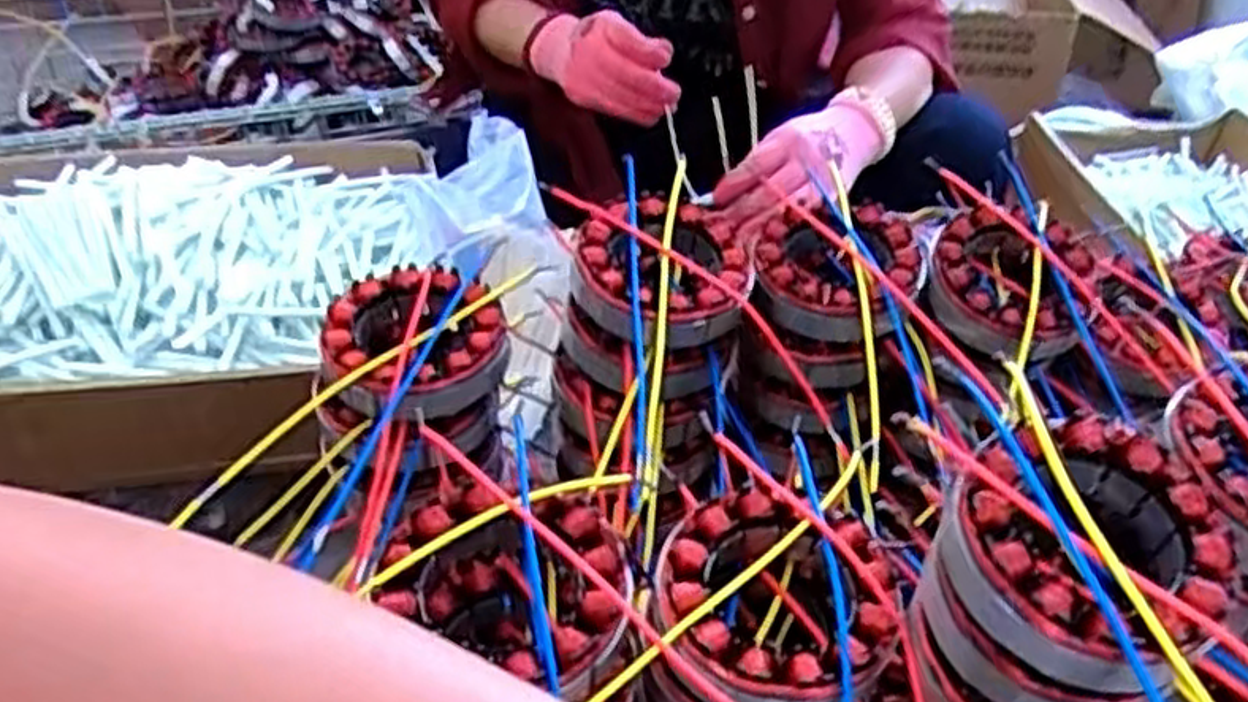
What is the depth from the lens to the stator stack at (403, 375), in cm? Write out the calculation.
Opposite edges: (413, 266), (413, 470)
Physical size parallel to the image plane ≈ 9.9 cm
Size in pixels = 470 - 266 = 204 px
Focal length ≈ 1100 px
Depth = focal length · physical size / size in pixels = 1100 · 9.9 / 204 = 53.4 cm
